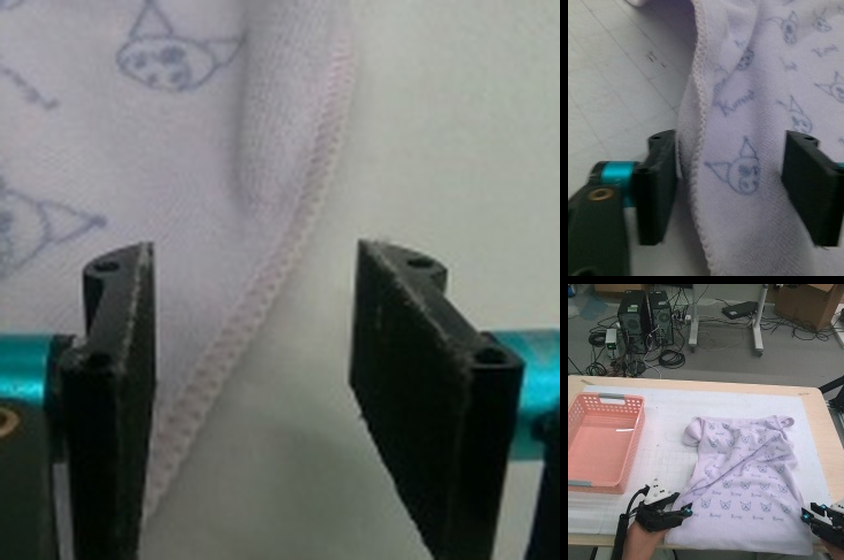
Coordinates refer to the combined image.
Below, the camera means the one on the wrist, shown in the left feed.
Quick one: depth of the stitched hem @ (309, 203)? Roughly 0.130 m.
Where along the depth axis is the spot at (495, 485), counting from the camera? Somewhere near 0.075 m.
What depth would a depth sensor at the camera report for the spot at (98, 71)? The camera is 0.153 m from the spot at (98, 71).
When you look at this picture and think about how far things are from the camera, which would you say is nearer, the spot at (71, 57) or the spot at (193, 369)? That would be the spot at (193, 369).
